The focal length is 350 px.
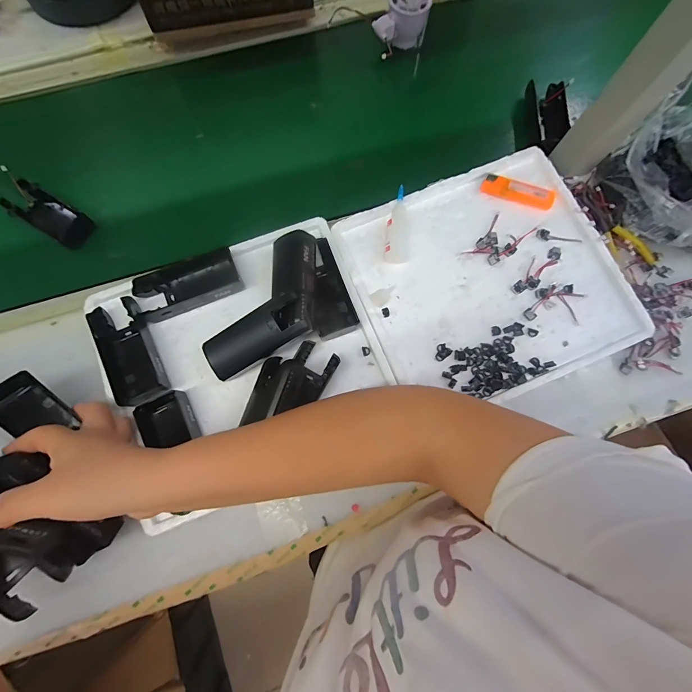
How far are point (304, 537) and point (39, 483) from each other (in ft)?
0.718

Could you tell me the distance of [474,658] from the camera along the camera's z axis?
16.4cm

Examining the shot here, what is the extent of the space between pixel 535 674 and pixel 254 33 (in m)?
0.714

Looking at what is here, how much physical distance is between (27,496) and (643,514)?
354mm

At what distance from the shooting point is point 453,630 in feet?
0.580

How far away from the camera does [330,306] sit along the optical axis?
0.381m

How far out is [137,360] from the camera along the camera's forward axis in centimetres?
36.5

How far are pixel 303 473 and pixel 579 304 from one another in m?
0.340

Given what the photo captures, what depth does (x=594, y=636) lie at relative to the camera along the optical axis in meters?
0.150

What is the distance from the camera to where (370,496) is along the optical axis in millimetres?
354

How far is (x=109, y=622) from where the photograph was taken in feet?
1.060

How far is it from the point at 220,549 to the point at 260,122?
2.014ft

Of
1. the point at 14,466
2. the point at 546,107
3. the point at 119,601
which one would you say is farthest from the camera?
the point at 546,107

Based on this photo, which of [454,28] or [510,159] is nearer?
[510,159]

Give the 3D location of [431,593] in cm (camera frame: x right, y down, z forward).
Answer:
(4.8, 13.9, 19.5)

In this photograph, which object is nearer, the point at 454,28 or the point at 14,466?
the point at 14,466

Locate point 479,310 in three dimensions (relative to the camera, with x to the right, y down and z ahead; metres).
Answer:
(0.148, -0.039, 0.383)

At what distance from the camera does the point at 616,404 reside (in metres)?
0.379

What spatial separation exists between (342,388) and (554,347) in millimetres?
232

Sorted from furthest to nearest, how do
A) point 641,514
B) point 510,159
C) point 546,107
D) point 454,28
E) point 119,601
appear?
1. point 454,28
2. point 546,107
3. point 510,159
4. point 119,601
5. point 641,514

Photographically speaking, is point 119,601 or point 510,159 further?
point 510,159

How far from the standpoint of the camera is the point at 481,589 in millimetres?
184

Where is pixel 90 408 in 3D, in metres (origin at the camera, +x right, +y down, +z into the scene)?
(-0.235, 0.058, 0.319)
